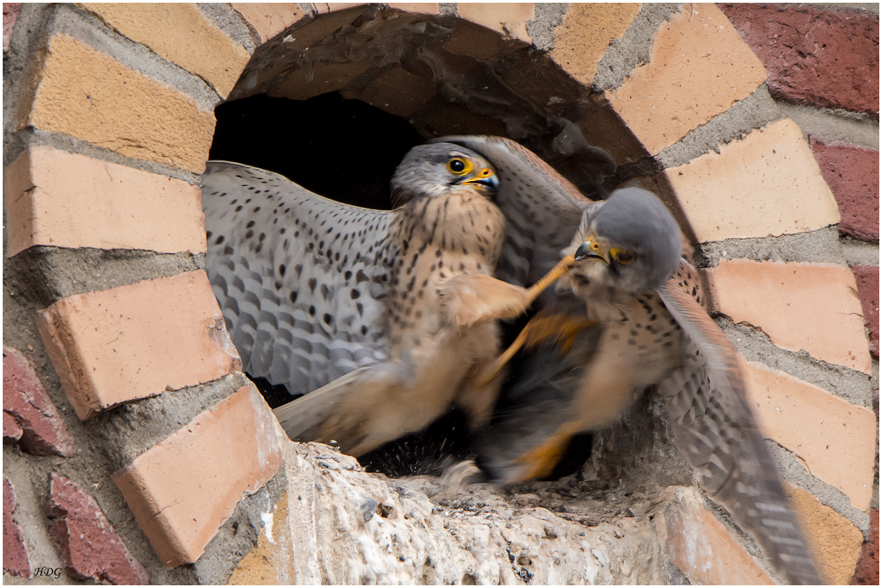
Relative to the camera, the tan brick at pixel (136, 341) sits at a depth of 59.5 cm.
